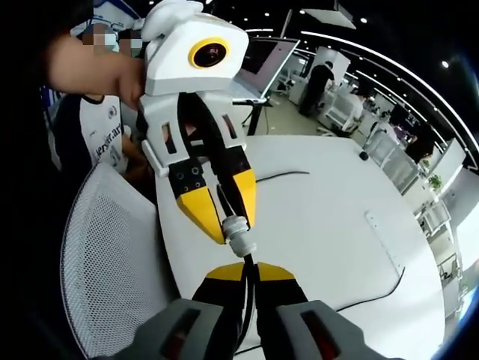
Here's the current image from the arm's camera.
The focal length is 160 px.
length estimate for the gland seen at x=238, y=232 - 0.033 m.
estimated depth of the gland seen at x=238, y=232 - 0.116 m.
